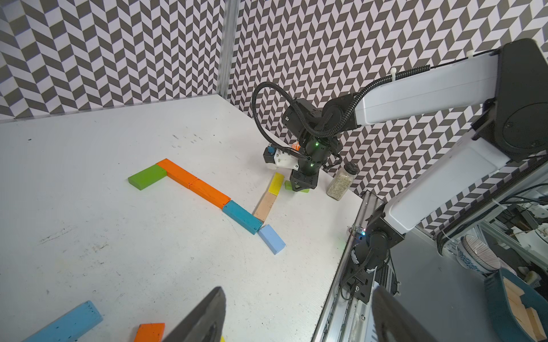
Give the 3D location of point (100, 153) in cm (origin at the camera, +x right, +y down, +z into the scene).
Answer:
(-40.8, -6.0, 41.0)

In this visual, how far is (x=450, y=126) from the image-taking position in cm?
54.1

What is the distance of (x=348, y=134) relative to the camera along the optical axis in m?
0.686

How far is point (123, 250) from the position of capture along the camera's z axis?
1.012ft

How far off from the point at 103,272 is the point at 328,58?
0.722 m

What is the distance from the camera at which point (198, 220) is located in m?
0.393

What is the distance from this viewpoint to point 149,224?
1.147ft

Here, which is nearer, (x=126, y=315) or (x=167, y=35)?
(x=126, y=315)

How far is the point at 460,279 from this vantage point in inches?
22.78

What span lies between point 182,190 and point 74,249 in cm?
17.9

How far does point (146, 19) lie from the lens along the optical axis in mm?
505

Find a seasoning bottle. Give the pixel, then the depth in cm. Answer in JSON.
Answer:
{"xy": [341, 183], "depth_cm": 57.5}

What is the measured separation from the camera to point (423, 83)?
0.905ft

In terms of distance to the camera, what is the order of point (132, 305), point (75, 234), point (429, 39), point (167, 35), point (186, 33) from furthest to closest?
point (186, 33) > point (167, 35) > point (429, 39) > point (75, 234) > point (132, 305)

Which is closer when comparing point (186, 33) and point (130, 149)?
point (130, 149)

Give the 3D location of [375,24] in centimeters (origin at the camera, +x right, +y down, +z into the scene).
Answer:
(23.4, -41.1, 52.7)

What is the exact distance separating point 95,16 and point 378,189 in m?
0.887

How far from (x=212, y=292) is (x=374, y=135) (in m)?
0.672
